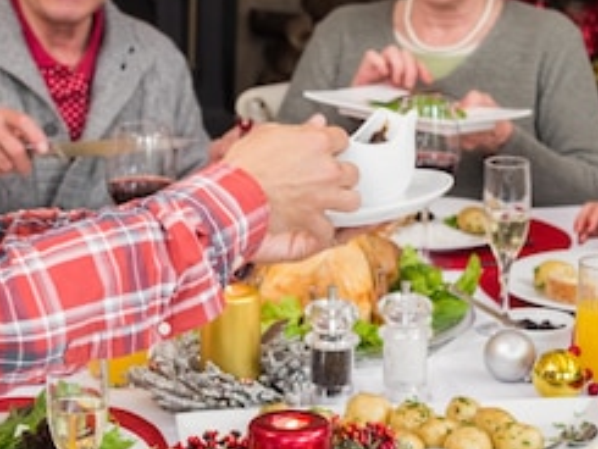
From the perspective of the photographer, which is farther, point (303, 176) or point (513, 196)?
point (513, 196)

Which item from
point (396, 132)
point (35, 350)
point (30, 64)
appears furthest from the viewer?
point (30, 64)

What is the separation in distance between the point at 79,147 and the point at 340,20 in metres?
0.93

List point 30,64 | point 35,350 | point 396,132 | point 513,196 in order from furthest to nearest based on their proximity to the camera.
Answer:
1. point 30,64
2. point 513,196
3. point 396,132
4. point 35,350

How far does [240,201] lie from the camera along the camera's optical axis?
1749 mm

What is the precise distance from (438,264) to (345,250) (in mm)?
433

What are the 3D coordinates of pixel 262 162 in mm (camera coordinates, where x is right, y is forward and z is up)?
(-33, 1811, 56)

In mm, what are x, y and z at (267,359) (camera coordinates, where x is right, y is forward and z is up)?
(-35, 2225, -151)

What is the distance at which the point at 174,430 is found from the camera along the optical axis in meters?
2.14

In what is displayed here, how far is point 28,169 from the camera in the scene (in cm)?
271

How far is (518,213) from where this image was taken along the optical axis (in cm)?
252

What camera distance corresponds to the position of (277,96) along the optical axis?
3883 mm

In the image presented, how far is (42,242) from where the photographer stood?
1.67 meters

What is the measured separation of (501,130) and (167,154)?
1.79ft

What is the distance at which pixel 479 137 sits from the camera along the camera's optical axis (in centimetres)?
315

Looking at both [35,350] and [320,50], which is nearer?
[35,350]

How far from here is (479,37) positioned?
11.4 ft

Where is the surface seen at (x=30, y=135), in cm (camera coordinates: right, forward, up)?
(-36, 268, 12)

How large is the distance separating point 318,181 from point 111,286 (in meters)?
0.27

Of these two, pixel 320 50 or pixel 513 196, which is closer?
pixel 513 196

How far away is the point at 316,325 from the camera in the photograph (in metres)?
2.20

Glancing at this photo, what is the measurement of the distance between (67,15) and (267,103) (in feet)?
2.55

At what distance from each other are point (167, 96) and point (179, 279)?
1.57m
